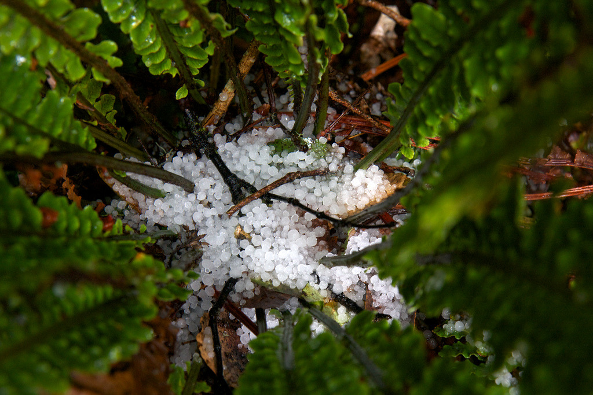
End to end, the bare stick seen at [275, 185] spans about 0.068 m.
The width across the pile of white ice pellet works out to 0.149 m.
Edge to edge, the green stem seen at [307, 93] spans 0.005 m.
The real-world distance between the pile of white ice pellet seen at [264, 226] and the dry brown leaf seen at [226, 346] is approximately 0.079 m.
